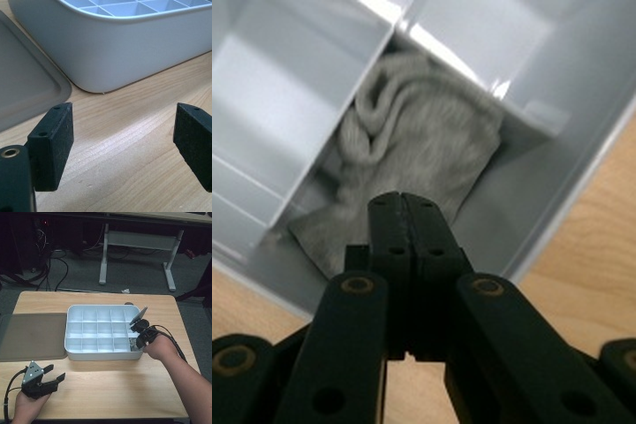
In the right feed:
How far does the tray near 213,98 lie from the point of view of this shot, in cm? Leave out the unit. 15.2
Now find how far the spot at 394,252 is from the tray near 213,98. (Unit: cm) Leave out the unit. 12.5
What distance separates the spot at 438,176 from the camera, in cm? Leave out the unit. 13.9
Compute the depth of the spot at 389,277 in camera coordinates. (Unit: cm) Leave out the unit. 7.6
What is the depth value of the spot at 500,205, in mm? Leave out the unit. 126
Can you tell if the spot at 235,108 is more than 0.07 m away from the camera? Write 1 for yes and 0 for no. 1
